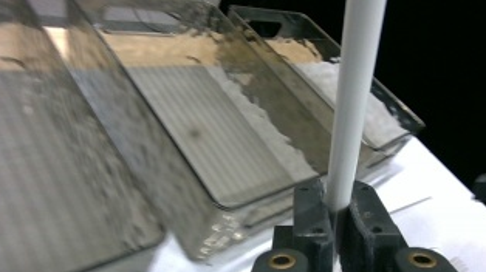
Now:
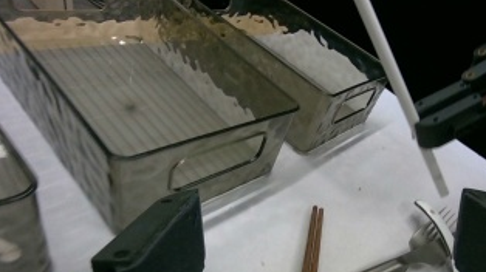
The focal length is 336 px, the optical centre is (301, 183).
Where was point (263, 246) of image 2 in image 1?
out of view
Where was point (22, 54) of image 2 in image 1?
[131, 93]
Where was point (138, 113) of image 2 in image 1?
[202, 141]
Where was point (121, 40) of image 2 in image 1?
[182, 61]
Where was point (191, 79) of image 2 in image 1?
[245, 109]
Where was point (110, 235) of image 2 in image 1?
[184, 260]
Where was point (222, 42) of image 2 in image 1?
[286, 87]
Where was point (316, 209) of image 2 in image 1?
hidden
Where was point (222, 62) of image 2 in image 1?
[282, 104]
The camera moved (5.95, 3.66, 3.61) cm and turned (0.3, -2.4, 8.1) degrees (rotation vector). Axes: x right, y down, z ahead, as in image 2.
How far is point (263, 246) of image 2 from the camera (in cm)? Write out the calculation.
Same point in image 1: out of view, so can't triangulate
Depth ≈ 26.4 cm
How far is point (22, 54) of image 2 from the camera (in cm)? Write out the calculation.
Same point in image 1: (131, 93)
Lens distortion: small
With the camera's turn undone = (131, 93) rotated by (-0.3, 2.4, -8.1) degrees = (138, 120)
Parallax in x = 138 − 22 = 116 px
Pixels from centre = 138 − 301 = -163 px
Depth = (focal length × move right − pixels from centre × move ahead) / parallax = (336 × 5.95 − (-163) × 3.61) / 116 = (1999.2 − (-588.43)) / 116 = 2587.63 / 116 = 22.3 cm
